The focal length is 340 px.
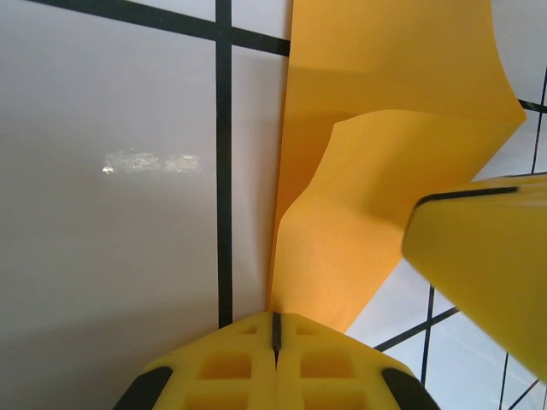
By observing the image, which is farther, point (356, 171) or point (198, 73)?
point (356, 171)

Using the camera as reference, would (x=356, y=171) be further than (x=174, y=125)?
Yes

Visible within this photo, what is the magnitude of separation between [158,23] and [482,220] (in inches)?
3.00

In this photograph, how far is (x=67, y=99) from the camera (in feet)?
0.197

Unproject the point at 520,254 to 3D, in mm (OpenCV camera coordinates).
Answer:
(46, 9, 62)

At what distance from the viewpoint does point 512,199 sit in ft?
0.223

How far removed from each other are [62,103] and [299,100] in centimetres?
5.3

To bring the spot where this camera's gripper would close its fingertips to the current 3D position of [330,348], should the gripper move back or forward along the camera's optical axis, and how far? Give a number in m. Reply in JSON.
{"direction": "back", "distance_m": 0.023}

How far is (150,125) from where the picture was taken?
6.9cm

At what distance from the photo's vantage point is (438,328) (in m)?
0.154

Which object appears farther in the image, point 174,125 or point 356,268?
point 356,268

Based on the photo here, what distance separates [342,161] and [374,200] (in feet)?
0.062

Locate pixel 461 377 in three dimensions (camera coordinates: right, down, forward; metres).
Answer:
(0.101, 0.090, 0.178)

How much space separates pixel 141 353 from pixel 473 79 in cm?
14.7

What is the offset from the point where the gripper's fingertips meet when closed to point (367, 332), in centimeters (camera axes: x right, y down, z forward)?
(3.4, 1.2, 3.0)

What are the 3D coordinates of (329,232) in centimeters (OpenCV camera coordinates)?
(1.6, 0.7, 9.4)

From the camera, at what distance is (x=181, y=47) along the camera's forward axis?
70mm

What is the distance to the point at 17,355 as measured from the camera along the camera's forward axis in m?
0.061

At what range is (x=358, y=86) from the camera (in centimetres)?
9.8

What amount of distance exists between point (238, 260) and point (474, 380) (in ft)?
0.592

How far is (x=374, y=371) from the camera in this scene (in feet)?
0.204

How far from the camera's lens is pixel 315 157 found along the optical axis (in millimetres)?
89

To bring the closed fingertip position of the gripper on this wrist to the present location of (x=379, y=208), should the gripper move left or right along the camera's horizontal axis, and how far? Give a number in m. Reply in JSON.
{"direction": "right", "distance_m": 0.032}

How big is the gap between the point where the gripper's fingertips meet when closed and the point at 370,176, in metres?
0.051

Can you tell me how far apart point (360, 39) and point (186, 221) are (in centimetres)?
7.1
